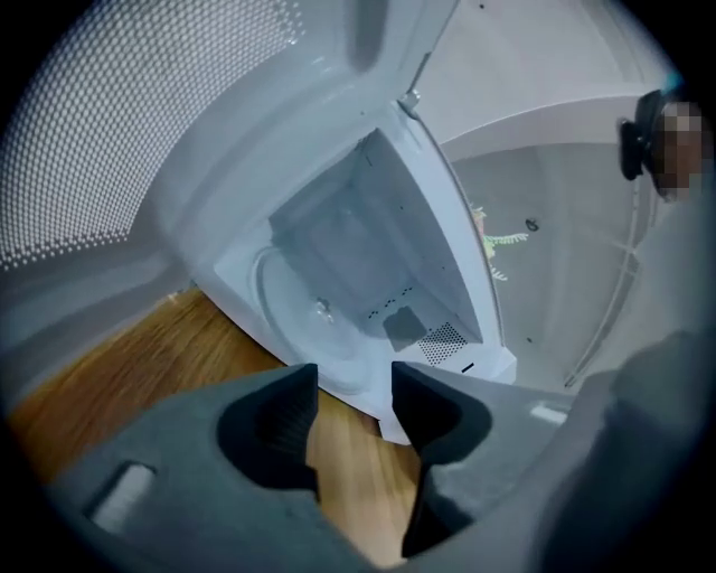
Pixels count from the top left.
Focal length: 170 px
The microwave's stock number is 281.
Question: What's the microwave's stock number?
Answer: The microwave's stock number is 281.

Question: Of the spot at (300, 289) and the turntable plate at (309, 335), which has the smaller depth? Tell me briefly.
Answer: Going with the turntable plate at (309, 335).

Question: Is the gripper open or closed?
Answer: It's open.

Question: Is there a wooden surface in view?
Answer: Yes, a brown wooden surface is visible.

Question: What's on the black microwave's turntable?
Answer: The microwave is white rather than black, and its turntable has no food or dishes on it.

